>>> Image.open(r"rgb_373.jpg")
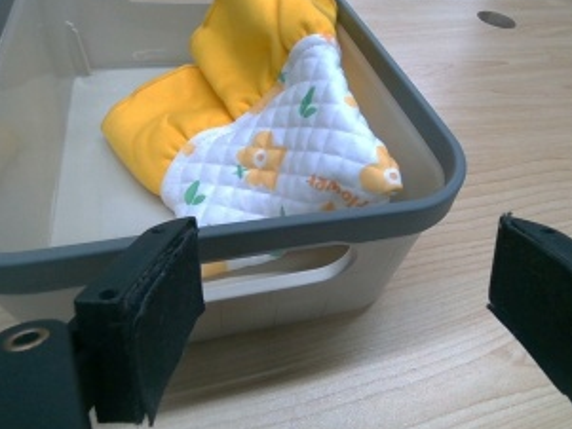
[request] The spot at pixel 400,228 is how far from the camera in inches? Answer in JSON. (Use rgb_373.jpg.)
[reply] {"result_in": 5.7}
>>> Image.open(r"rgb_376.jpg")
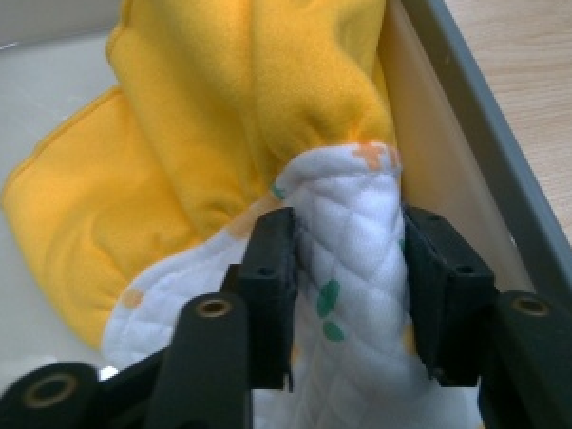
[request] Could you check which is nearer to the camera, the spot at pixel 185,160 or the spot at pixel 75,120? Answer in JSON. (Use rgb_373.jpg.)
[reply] {"result": "spot at pixel 185,160"}
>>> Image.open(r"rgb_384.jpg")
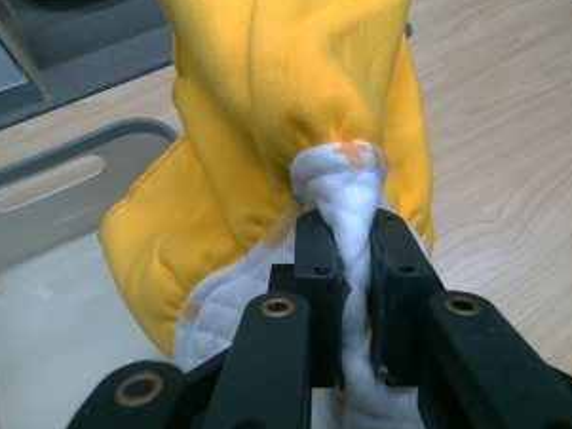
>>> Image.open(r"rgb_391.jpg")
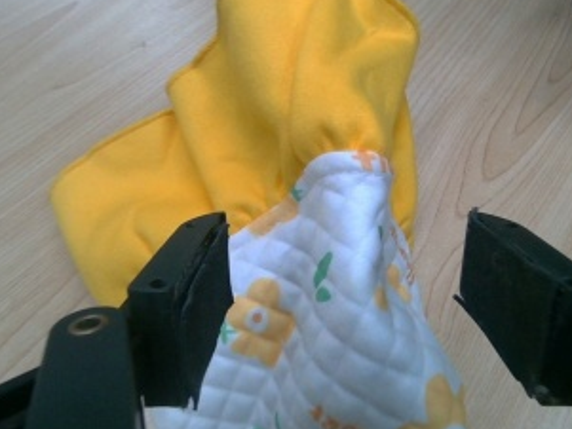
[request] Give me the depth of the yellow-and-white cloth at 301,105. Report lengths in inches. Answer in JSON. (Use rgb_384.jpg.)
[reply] {"result_in": 3.7}
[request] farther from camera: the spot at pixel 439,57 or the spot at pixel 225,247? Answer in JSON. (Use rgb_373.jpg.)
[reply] {"result": "spot at pixel 439,57"}
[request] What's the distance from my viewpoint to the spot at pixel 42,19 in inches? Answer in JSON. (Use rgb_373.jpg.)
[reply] {"result_in": 10.8}
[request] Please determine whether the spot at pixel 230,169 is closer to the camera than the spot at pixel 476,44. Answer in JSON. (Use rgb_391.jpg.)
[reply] {"result": true}
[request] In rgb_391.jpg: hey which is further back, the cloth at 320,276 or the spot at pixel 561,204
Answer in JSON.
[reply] {"result": "spot at pixel 561,204"}
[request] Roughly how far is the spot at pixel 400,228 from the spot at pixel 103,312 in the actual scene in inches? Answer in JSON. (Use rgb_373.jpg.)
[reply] {"result_in": 4.2}
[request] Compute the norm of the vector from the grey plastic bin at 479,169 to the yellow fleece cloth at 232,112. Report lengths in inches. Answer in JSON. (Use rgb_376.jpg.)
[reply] {"result_in": 2.5}
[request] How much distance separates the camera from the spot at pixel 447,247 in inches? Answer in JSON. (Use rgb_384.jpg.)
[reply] {"result_in": 12.8}
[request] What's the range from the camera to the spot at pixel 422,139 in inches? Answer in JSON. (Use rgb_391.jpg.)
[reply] {"result_in": 8.8}
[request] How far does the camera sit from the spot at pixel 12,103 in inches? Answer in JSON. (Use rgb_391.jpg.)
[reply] {"result_in": 9.4}
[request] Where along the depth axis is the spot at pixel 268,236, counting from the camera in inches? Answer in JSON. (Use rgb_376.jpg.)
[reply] {"result_in": 3.1}
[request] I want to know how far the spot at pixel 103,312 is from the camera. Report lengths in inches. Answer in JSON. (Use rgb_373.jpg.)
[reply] {"result_in": 2.5}
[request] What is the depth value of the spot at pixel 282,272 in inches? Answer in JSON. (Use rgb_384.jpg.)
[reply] {"result_in": 3.7}
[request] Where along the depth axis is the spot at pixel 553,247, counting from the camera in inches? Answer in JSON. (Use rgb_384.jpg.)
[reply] {"result_in": 12.6}
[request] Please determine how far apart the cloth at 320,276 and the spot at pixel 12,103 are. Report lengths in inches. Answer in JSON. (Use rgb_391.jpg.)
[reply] {"result_in": 8.9}
